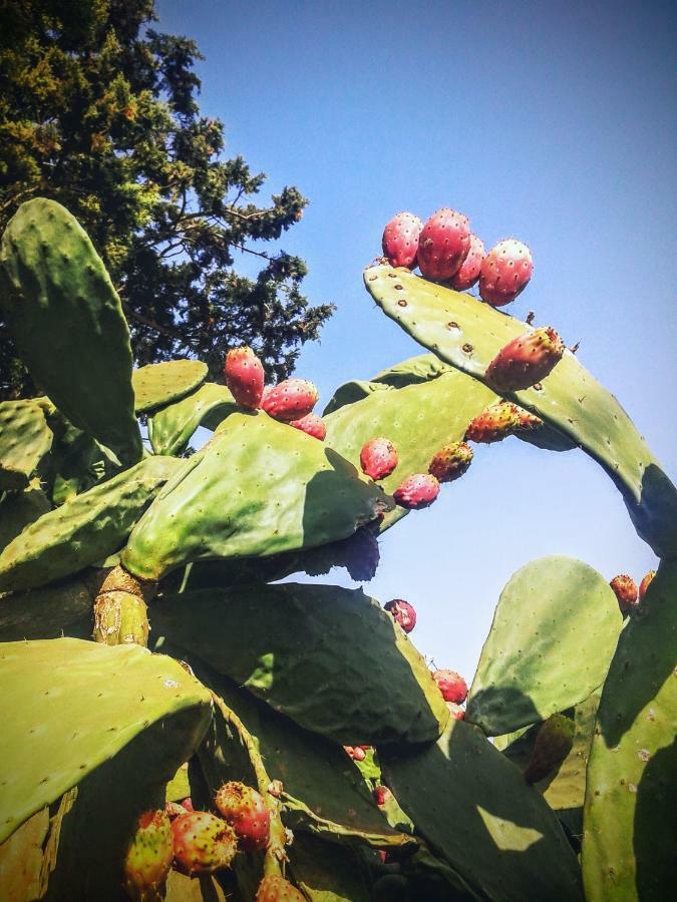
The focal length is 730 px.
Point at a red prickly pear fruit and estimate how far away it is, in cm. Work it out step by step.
Pixel: (525, 361)
Endpoints: (488, 386), (559, 337)
Apparent size = sqrt((559 - 488)^2 + (386 - 337)^2) = 86 px
Real size ≈ 7.2 cm
Depth = focal length * real size / apparent size = 730 * 7.2 / 86 = 61.1 cm
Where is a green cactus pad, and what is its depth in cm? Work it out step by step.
Pixel: (314, 655)
Endpoints: (163, 599), (446, 712)
Apparent size = sqrt((446 - 163)^2 + (712 - 599)^2) = 305 px
Real size ≈ 32.0 cm
Depth = focal length * real size / apparent size = 730 * 32.0 / 305 = 76.6 cm
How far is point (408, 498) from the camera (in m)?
0.869
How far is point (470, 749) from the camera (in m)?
0.809
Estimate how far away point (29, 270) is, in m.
0.685
